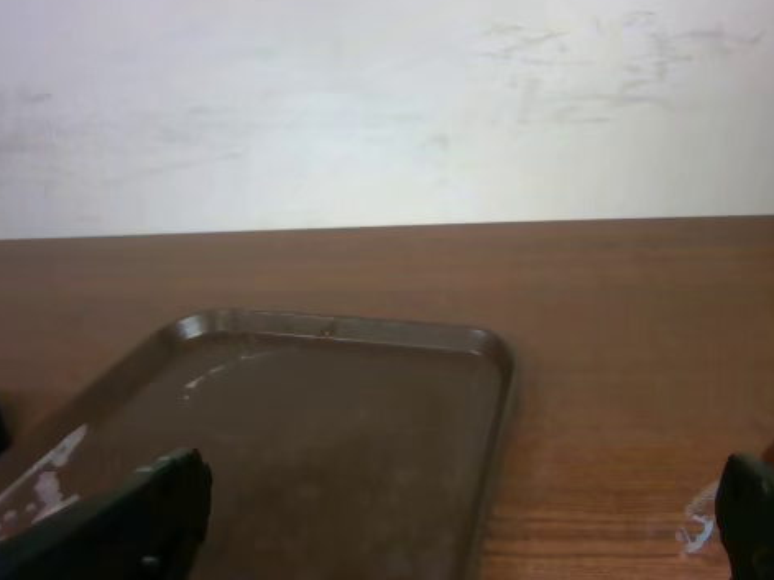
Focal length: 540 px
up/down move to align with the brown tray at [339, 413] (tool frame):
15.9 cm down
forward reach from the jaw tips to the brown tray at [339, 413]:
21.9 cm
